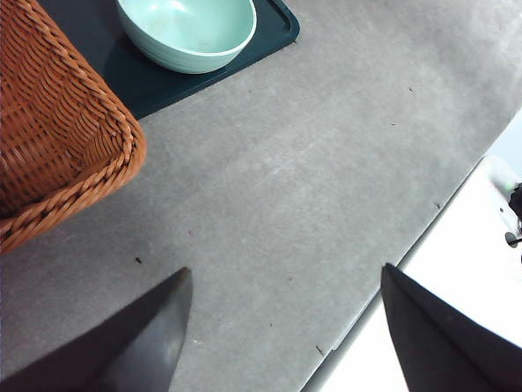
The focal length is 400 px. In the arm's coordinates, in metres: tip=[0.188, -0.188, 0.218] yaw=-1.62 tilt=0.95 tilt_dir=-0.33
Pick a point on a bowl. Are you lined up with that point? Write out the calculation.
Bowl: at (190, 18)
Where the gripper would land if it went straight down: (187, 359)
Error right in the image ≈ -0.041 m
Error up in the image ≈ 0.305 m
Image right, in the arm's axes = (cos(yaw), sin(yaw)) = (cos(-1.62), sin(-1.62)) = (-0.049, -0.999)
Image up, in the arm's axes = (-sin(yaw), cos(yaw)) = (0.999, -0.049)
Move = error right × image right + error up × image up = -0.041 × (-0.049, -0.999) + 0.305 × (0.999, -0.049) = (0.307, 0.026) m
New position = tip + move = (0.188, -0.188) + (0.307, 0.026) = (0.495, -0.162) m
Distance to move = √(0.307² + 0.026²) = 0.308 m
Lined up (within 0.02 m)? 0.308 ≥ 0.02, so no
